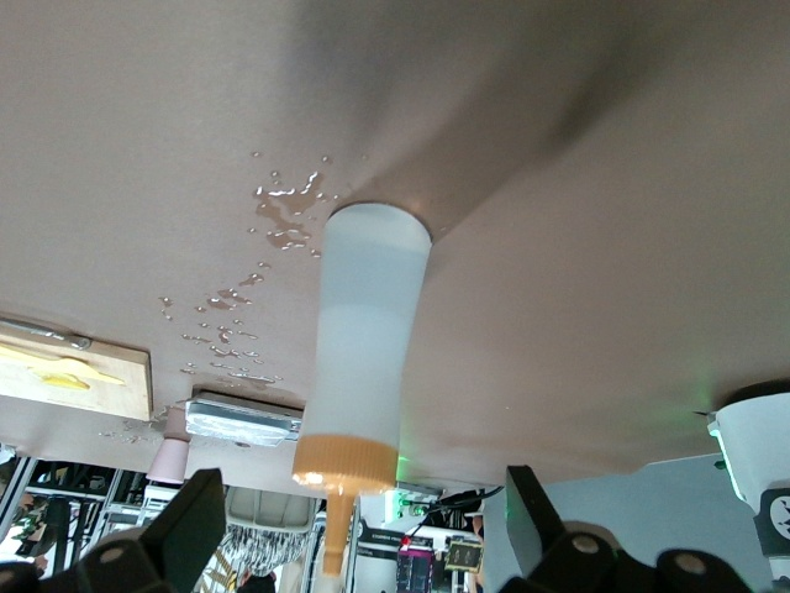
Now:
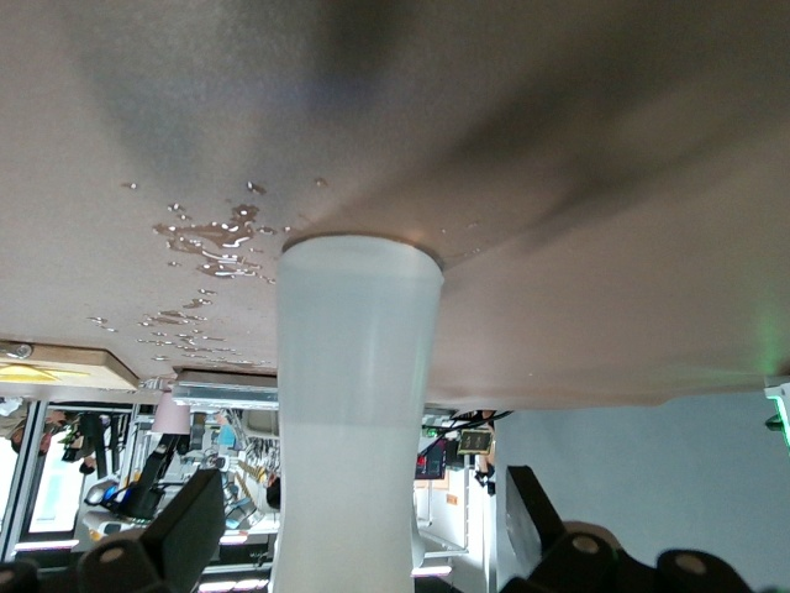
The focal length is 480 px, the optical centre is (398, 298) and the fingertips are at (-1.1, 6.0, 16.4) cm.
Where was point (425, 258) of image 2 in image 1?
[420, 226]
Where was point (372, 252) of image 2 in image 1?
[386, 218]
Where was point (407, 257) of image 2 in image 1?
[408, 224]
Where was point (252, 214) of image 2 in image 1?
[319, 182]
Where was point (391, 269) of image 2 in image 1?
[397, 233]
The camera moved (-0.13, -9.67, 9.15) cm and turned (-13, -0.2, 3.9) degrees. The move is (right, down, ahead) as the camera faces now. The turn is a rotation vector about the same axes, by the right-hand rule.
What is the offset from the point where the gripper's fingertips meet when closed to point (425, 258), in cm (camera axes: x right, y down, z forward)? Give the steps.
In image 1: (420, 226)
Lens distortion: small
With the camera's turn undone = (420, 226) rotated by (13, 0.2, -3.9) degrees = (414, 107)
Disparity in y = 107 - 258 = -151 px
Pixels from centre = 107 - 298 = -191 px
Depth = (focal length * move down - pixels from centre * move ahead) / disparity = (480 * (-9.67) - (-191) * 9.15) / (-151) = (-4641.6 - (-1747.65)) / (-151) = -2893.95 / (-151) = 19.2 cm
Right of the camera = (x - centre x) * depth / focal length = (425 - 398) * 19.2 / 480 = 1.1 cm
Down from the camera = (y - centre y) * depth / focal length = (258 - 298) * 19.2 / 480 = -1.6 cm
From the fingertips = (right, down, depth) - fingertips = (1.1, -1.6, 19.2) - (-1.1, 6.0, 16.4) = (2.2, -7.6, 2.8) cm
Is that point where the fingertips would close? no
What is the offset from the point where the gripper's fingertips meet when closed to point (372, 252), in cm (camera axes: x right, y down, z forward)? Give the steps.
In image 1: (386, 218)
Lens distortion: small
With the camera's turn undone = (386, 218) rotated by (13, 0.2, -3.9) degrees = (377, 101)
Disparity in y = 101 - 252 = -151 px
Pixels from centre = 101 - 298 = -197 px
Depth = (focal length * move down - pixels from centre * move ahead) / disparity = (480 * (-9.67) - (-197) * 9.15) / (-151) = (-4641.6 - (-1802.55)) / (-151) = -2839.05 / (-151) = 18.8 cm
Right of the camera = (x - centre x) * depth / focal length = (372 - 398) * 18.8 / 480 = -1.0 cm
Down from the camera = (y - centre y) * depth / focal length = (252 - 298) * 18.8 / 480 = -1.8 cm
From the fingertips = (right, down, depth) - fingertips = (-1.0, -1.8, 18.8) - (-1.1, 6.0, 16.4) = (0.1, -7.8, 2.4) cm
Is that point where the fingertips would close? no
